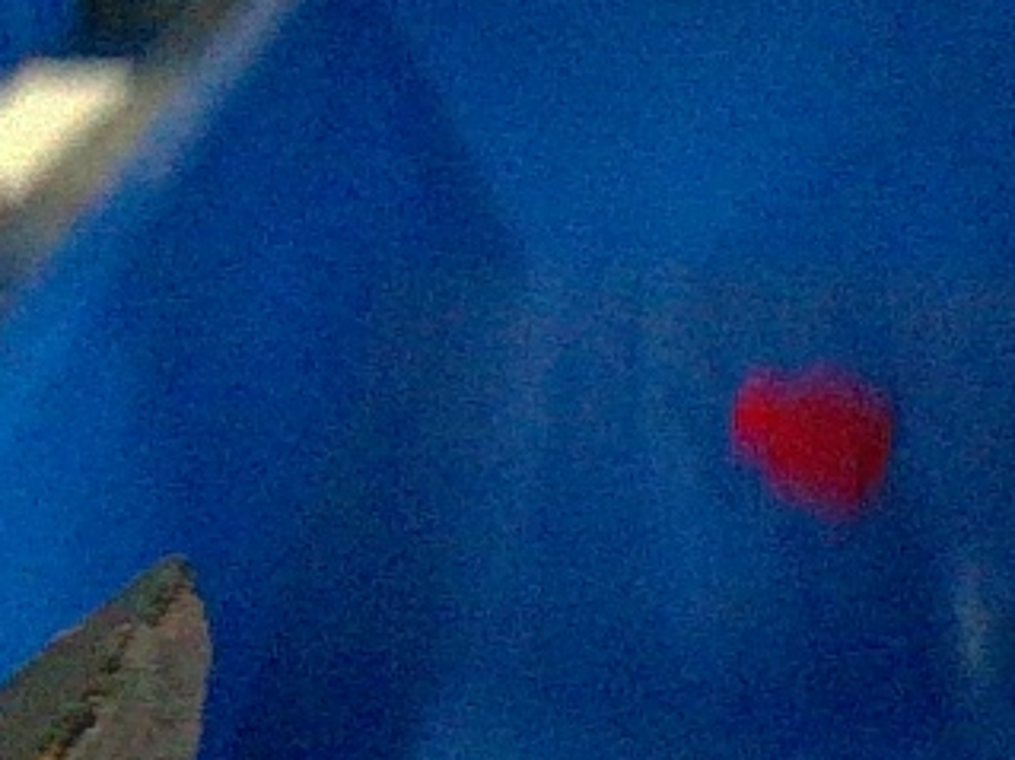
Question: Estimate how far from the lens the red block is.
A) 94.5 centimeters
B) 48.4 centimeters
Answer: B

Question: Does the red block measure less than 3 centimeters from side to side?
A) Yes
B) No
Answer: B

